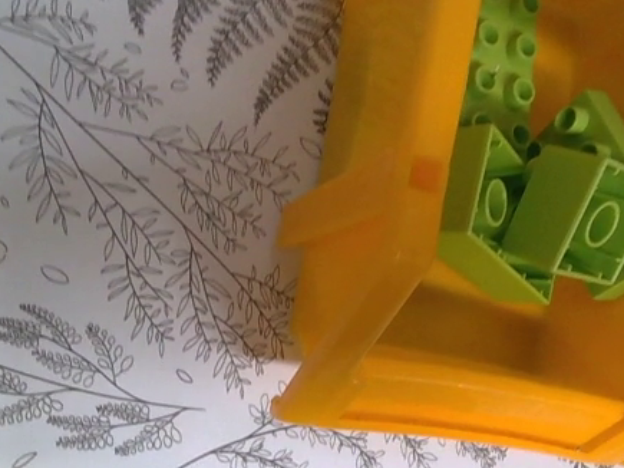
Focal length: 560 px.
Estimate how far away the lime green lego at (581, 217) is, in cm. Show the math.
Physical size ≈ 3.2 cm
Endpoints: (563, 275), (602, 156)
Apparent size = √((602 - 563)² + (275 - 156)²) = 125 px
Distance = focal length · physical size / apparent size = 560 · 3.2 / 125 = 14.3 cm
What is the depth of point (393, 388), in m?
0.143
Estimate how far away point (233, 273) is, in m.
0.175
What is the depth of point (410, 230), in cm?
10.5
